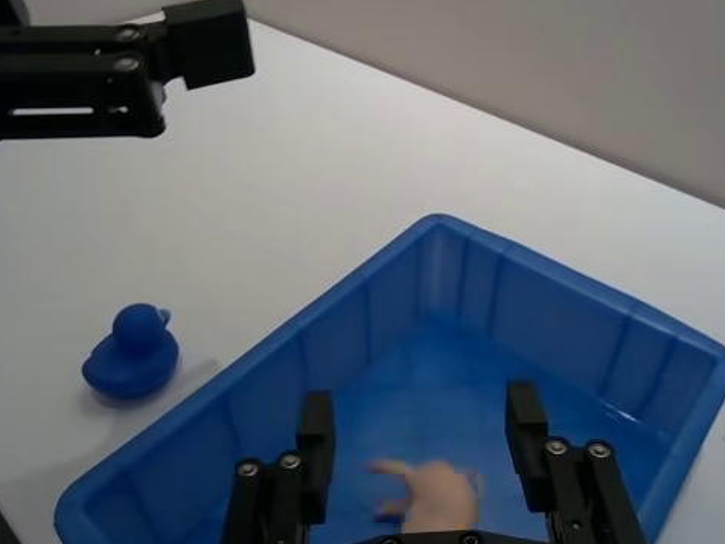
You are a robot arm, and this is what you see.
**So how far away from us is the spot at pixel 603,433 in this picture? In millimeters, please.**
313 mm.

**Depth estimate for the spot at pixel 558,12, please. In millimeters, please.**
493 mm.

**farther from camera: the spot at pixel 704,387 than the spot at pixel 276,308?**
Nope.

